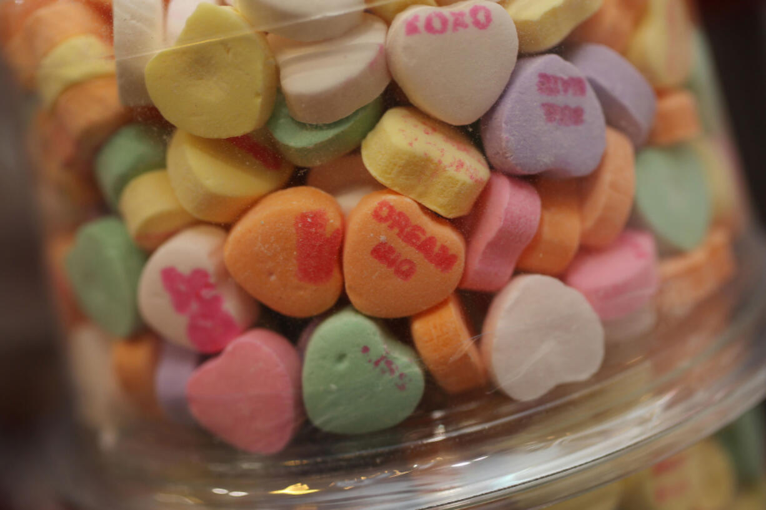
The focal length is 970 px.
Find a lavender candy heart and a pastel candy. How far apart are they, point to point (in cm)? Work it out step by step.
Lavender candy heart: pixel (545, 122), depth ≈ 13.5 cm
Pastel candy: pixel (290, 252), depth ≈ 13.4 cm
Gap across the image ≈ 4.0 cm
Depth gap = 13.5 - 13.4 = 0.1 cm
Total distance = √(gap across the image² + depth gap²) = √(4.0² + 0.1²) = 4.0 cm
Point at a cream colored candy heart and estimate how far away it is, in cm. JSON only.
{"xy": [195, 293], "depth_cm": 14.4}
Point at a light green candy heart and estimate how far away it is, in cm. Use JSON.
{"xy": [359, 376], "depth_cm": 13.8}
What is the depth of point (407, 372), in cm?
13.8
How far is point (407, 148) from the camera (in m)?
0.129
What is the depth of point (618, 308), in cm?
14.7
